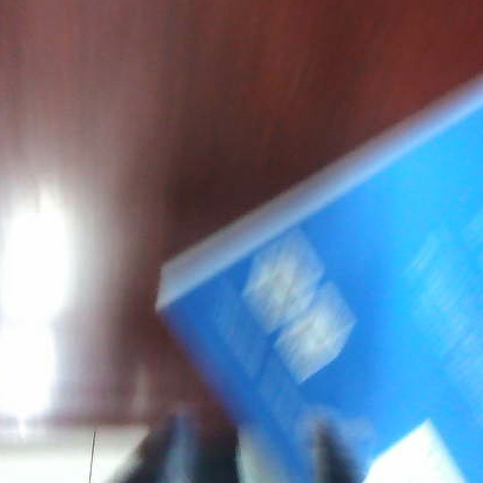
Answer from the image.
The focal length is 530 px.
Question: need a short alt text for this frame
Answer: Motion-blurred wrist-camera view of a blue book-like object with white patches against a shiny reddish-brown surface.

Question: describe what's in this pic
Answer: A blurry, tilted shot shows a flat blue book or box with pale edges and white patches at the right, a glossy dark reddish-brown surface with a bright glare at the left, and a pale area with dark blurred shapes along the bottom.

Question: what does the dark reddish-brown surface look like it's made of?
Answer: It looks like polished wood, or a glossy wood-look finish.

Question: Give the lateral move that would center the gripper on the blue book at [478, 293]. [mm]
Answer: right by 84 millimetres

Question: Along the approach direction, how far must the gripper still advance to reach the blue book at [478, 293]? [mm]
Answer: roughly 120 millimetres

